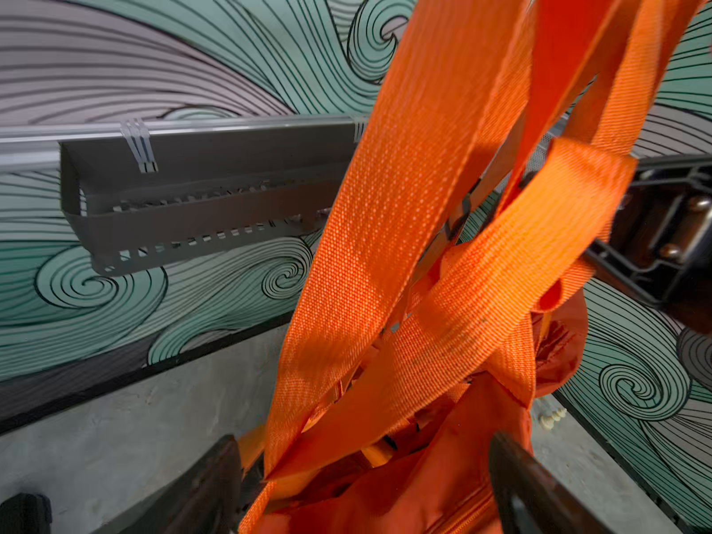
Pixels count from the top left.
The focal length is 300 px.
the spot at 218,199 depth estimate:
10.8 in
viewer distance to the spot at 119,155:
12.6 in
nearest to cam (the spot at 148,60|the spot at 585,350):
The spot at 148,60
